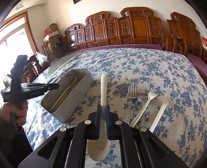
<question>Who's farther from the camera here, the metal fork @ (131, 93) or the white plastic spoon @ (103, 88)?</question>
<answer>The metal fork</answer>
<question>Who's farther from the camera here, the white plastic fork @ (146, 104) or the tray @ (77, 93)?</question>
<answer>The tray</answer>
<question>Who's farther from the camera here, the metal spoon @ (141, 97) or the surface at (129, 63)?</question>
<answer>The surface at (129, 63)</answer>
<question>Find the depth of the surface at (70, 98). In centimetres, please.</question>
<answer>20.7 cm</answer>
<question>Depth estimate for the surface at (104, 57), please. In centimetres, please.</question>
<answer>49.0 cm</answer>
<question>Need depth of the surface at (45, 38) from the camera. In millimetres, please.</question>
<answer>1344 mm</answer>
